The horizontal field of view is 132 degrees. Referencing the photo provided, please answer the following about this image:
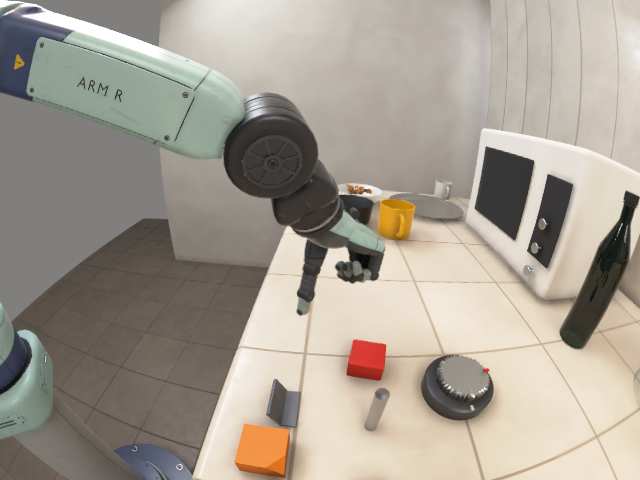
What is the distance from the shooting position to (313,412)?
0.301 metres

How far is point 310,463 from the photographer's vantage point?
0.236 m

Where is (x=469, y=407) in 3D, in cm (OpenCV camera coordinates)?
(19.0, 21.3, 27.3)

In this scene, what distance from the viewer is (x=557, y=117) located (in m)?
0.804

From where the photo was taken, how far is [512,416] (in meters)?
0.264

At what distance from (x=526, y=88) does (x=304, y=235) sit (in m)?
1.481

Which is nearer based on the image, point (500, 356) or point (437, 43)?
point (500, 356)

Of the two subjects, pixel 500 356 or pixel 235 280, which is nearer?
pixel 500 356

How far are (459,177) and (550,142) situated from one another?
1.404m

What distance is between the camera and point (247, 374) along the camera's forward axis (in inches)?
13.78

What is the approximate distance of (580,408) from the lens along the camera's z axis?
0.237 m

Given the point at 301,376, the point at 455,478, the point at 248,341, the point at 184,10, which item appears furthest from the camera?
the point at 184,10

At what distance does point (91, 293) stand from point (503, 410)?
2429 mm

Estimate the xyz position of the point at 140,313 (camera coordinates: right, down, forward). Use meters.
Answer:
(-1.177, 0.482, 1.519)

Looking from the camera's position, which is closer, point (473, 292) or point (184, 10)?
point (473, 292)

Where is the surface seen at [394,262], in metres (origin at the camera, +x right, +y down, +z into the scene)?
(0.182, 0.055, 0.663)

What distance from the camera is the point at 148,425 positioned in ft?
2.816

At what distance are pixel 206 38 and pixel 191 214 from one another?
1.324m

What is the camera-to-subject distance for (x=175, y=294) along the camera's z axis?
174.7 cm

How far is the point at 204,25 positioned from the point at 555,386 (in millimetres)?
2355

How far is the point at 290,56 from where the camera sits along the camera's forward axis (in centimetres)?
150.4

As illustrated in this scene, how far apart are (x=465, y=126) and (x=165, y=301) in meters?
2.375

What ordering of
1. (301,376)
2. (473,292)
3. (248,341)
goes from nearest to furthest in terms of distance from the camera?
1. (301,376)
2. (248,341)
3. (473,292)
